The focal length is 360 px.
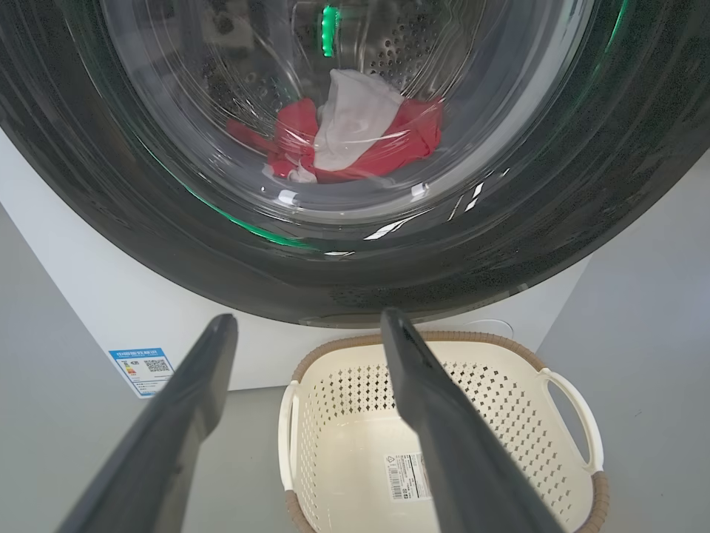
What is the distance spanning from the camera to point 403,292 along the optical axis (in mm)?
357

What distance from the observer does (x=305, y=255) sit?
0.323 m

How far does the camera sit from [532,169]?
0.294 m

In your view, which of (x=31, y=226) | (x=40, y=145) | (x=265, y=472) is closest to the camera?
(x=40, y=145)

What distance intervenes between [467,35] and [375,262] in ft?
0.678

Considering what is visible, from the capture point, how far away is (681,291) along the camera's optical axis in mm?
695

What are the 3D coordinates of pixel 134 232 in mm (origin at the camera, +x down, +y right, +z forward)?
(-27, -177, 273)

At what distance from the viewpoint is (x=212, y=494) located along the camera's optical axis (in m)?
0.422

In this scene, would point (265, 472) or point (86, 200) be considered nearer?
point (86, 200)

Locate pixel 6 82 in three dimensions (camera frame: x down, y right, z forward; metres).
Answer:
(-0.109, -0.206, 0.184)

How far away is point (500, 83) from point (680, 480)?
515 millimetres

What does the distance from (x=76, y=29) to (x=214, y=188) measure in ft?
0.456

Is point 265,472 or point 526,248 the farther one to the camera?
point 265,472

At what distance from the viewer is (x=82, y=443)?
453 millimetres

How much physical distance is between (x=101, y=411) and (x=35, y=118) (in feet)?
1.453

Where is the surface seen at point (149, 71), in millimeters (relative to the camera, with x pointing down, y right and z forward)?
(-146, -153, 250)

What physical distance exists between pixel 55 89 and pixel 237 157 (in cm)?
14.4

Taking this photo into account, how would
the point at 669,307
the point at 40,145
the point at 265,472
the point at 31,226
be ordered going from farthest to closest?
the point at 669,307
the point at 265,472
the point at 31,226
the point at 40,145

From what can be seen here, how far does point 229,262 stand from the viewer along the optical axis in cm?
30.8

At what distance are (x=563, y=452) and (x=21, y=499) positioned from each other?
0.626 metres

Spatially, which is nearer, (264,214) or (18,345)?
(264,214)

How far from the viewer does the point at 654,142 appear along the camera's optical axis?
26.5 centimetres

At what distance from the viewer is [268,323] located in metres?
0.420
